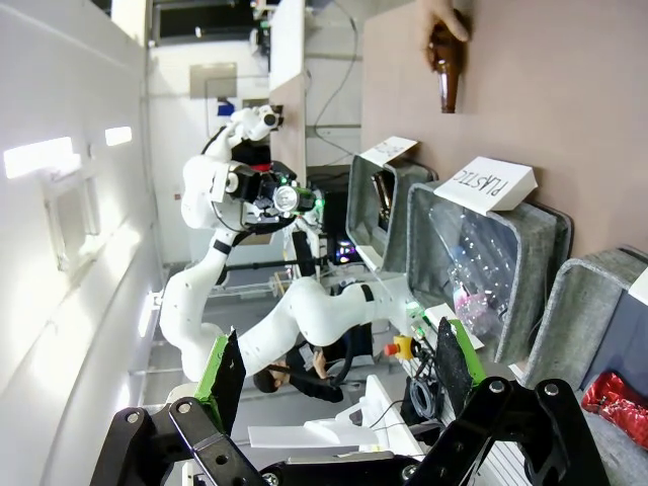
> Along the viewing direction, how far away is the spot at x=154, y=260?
About 531.0 cm.
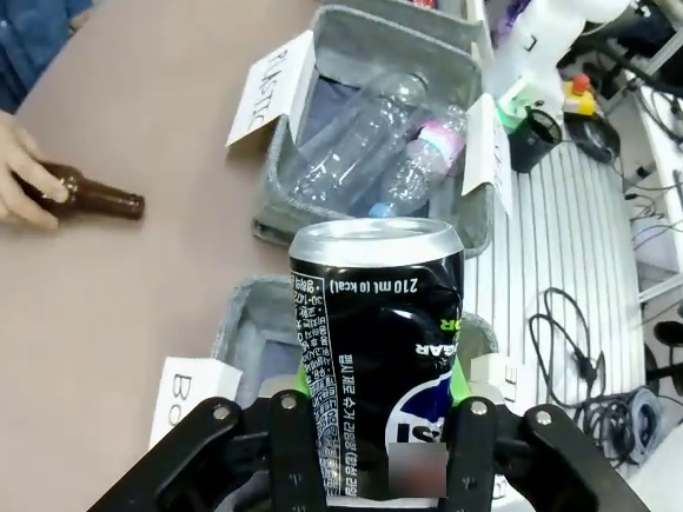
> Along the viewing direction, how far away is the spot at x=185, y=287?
About 39.9 cm.
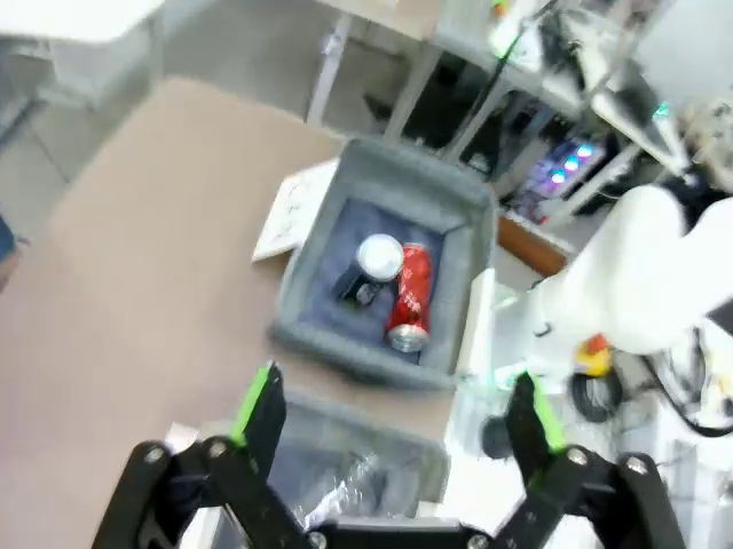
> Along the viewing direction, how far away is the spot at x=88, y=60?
About 131.3 cm.
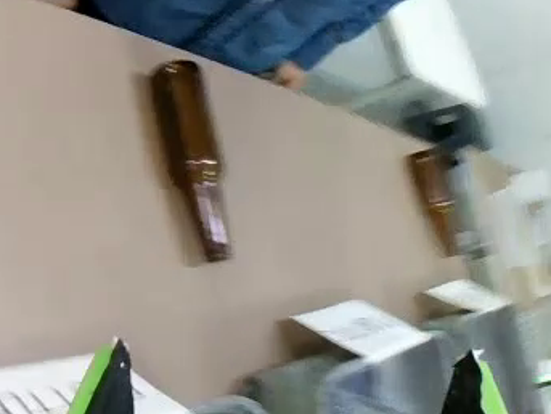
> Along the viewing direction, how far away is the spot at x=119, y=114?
About 52.8 cm.
